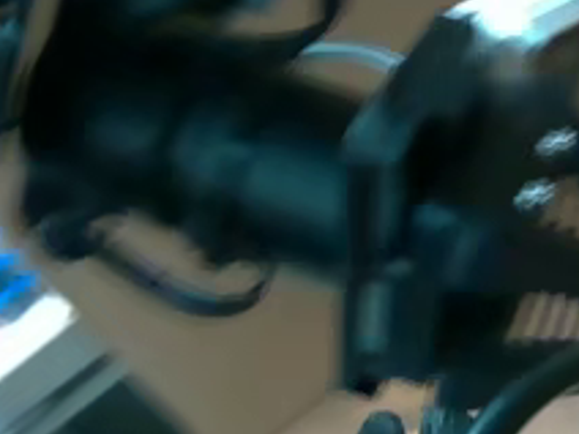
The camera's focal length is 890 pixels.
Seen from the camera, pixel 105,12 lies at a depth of 9.9in.
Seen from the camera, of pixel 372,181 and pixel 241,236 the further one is pixel 241,236.
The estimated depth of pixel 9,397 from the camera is 98.6in.
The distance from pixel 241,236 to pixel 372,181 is 2.0in.
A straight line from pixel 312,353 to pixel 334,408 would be 2.3in long.
